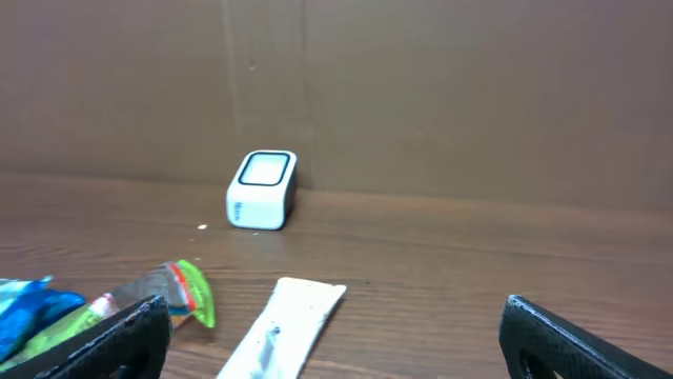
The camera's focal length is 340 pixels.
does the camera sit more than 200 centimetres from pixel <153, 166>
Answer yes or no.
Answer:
no
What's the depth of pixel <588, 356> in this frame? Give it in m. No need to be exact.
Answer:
Its depth is about 0.06 metres.
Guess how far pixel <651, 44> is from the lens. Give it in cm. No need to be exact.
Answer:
Roughly 49 centimetres from the viewpoint.
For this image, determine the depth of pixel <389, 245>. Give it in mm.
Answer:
Maybe 478 millimetres.
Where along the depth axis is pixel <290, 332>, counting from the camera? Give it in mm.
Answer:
Approximately 300 millimetres.
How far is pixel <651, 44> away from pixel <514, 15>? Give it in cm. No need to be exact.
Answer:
Best guess: 20 centimetres.
